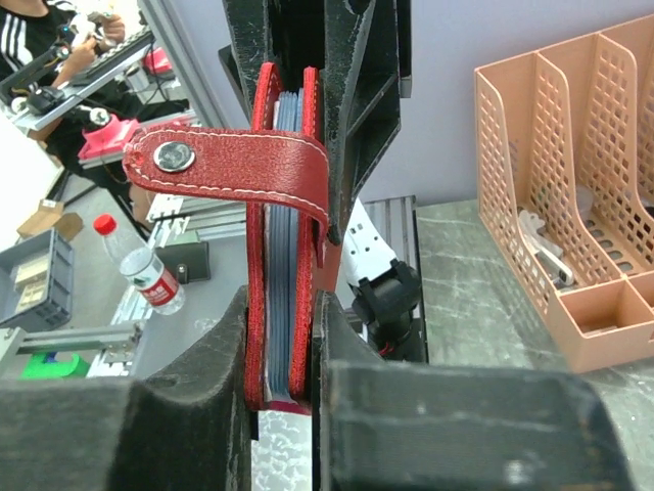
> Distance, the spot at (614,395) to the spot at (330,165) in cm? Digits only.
56.5
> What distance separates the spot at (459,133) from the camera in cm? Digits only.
74.8
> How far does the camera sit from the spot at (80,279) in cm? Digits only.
230.2
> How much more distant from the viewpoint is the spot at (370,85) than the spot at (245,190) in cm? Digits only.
7.6
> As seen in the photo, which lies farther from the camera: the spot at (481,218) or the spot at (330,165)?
spot at (481,218)
